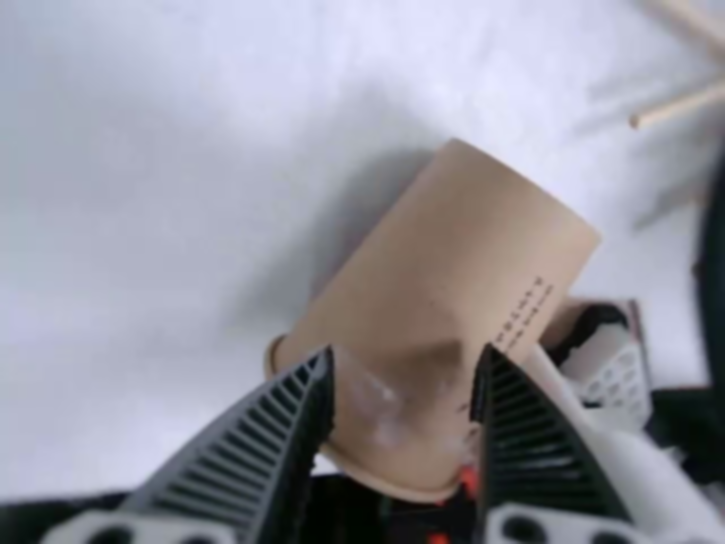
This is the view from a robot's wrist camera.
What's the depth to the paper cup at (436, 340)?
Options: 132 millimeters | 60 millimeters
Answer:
132 millimeters
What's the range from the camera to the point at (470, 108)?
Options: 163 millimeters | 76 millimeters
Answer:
163 millimeters
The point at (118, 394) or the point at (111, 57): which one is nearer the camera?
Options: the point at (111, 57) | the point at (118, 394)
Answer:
the point at (111, 57)
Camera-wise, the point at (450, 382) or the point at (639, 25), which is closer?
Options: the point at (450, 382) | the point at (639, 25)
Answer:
the point at (450, 382)
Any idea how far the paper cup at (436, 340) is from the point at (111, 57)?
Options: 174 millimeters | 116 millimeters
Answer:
116 millimeters
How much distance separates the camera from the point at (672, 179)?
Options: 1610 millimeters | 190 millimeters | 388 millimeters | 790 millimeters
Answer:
190 millimeters
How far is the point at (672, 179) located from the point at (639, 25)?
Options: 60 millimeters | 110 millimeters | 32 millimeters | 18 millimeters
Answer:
60 millimeters
